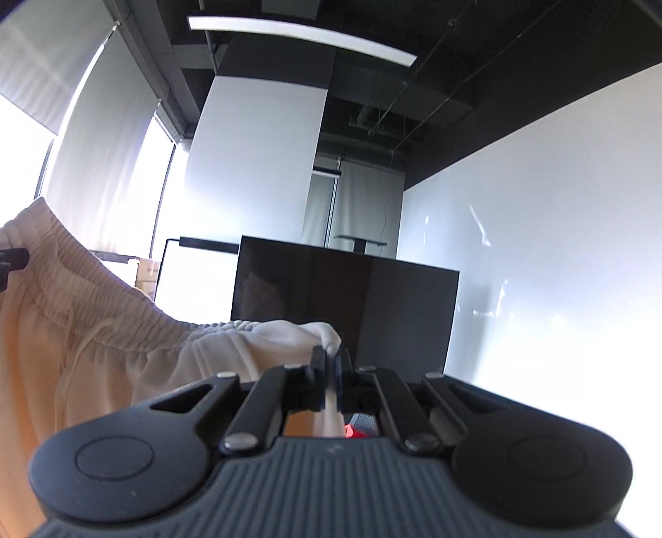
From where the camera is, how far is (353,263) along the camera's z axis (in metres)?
1.731

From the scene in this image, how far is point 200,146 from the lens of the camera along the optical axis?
179.4cm

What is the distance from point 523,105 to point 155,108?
11.138ft

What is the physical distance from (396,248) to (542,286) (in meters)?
2.560

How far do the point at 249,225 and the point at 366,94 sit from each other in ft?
5.782

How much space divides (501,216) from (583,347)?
118.2 centimetres

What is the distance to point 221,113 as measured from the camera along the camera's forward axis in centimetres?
180.5

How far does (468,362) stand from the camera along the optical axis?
2.244 meters

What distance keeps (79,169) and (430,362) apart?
2842 millimetres

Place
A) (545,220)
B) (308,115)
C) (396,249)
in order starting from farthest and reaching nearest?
1. (396,249)
2. (308,115)
3. (545,220)

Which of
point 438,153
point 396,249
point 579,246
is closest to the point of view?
point 579,246

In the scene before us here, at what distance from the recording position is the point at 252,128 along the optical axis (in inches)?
72.89

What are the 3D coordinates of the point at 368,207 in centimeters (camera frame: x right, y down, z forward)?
(50.2, -97.2, 403.1)

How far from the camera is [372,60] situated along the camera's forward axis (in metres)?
2.102

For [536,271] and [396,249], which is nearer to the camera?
[536,271]

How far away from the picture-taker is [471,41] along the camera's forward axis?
6.435 feet

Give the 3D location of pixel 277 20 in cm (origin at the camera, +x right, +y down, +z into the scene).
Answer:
(-25.0, -120.7, 103.1)

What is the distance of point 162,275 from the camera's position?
5.560 feet

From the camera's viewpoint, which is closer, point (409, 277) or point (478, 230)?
point (409, 277)

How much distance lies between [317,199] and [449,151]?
1788 mm

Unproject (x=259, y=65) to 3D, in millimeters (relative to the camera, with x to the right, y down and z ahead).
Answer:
(-518, -1552, 1782)

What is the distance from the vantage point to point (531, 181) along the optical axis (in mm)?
1676

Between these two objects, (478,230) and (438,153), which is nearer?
(478,230)
